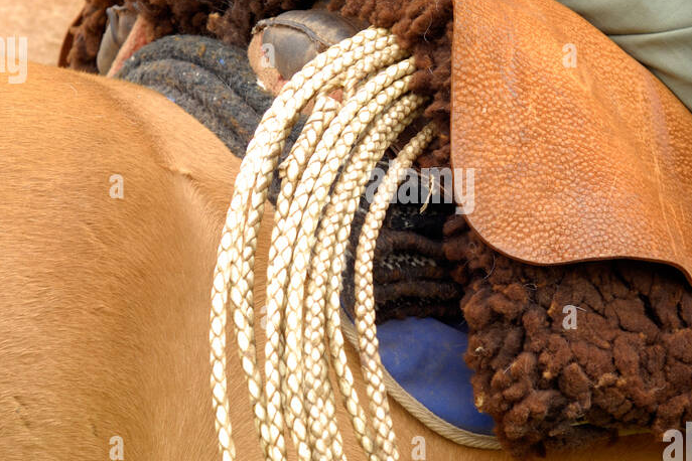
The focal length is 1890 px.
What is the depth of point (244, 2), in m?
1.631
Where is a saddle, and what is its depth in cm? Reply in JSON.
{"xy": [560, 130], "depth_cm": 151.1}
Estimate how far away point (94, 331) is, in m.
1.388
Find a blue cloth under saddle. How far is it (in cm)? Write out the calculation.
Position in the image: (433, 369)
Opposite edges: (395, 321), (489, 435)
Size in the image = √((489 − 395)² + (435 − 321)²) = 148 px
Physical size ≈ 11.9 cm
Distance from the camera = focal length × physical size ÷ size in the image = 1890 × 11.9 ÷ 148 = 152.0 cm
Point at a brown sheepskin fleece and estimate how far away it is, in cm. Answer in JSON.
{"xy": [510, 303], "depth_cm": 147.9}
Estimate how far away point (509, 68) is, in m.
1.501
